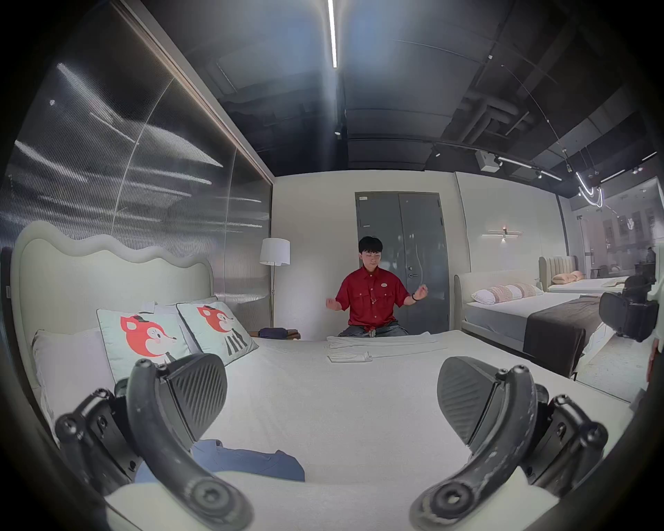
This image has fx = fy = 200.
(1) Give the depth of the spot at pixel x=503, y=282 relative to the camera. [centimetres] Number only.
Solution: 241.0
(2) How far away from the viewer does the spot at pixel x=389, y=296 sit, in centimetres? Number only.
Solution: 156.3
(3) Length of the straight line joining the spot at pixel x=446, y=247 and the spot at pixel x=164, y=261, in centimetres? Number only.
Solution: 347.6
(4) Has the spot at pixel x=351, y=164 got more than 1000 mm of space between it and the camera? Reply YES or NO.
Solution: YES.
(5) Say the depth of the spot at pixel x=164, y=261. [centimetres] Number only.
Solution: 97.5
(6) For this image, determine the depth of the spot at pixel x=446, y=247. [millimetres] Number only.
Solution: 2825
